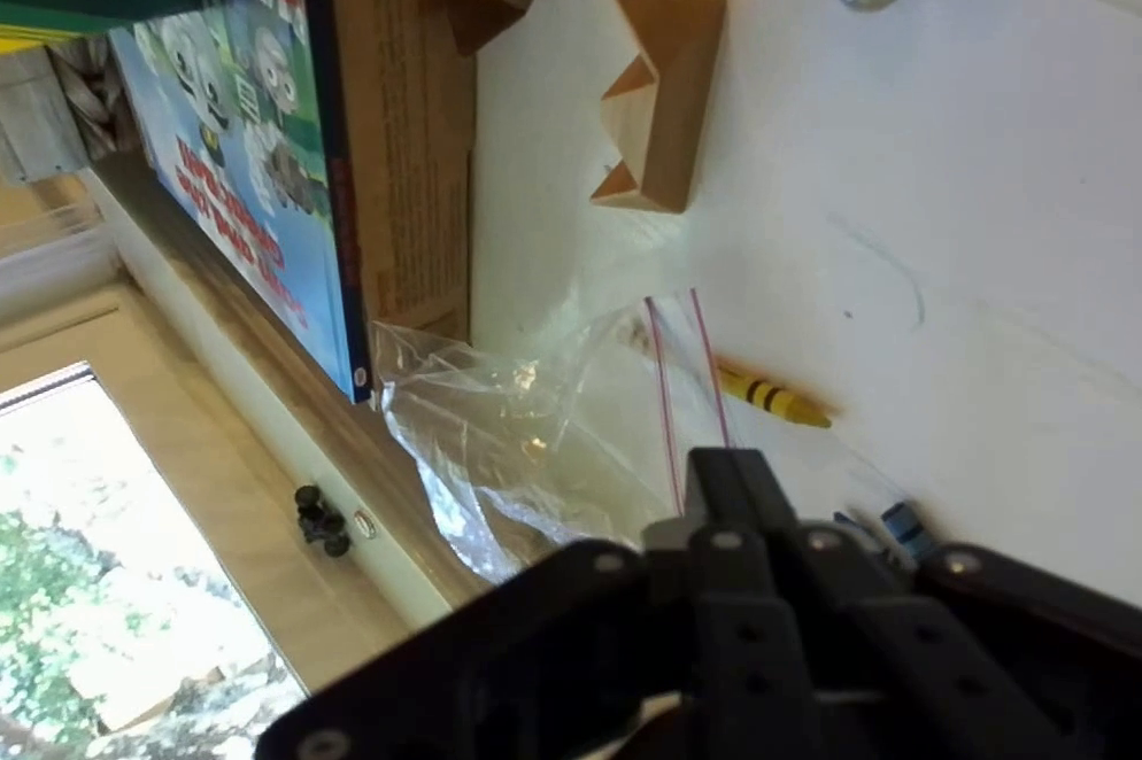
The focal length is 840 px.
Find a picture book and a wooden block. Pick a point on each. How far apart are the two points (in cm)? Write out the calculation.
Picture book: pixel (253, 172), depth ≈ 34.3 cm
Wooden block: pixel (672, 128), depth ≈ 22.6 cm
Offset across the image ≈ 15.8 cm
Depth offset = 34.3 − 22.6 = 11.7 cm
Distance = √(offset across the image² + depth offset²) = √(15.8² + 11.7²) = 19.7 cm
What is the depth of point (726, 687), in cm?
8.8
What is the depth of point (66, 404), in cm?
56.1
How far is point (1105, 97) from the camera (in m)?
0.156
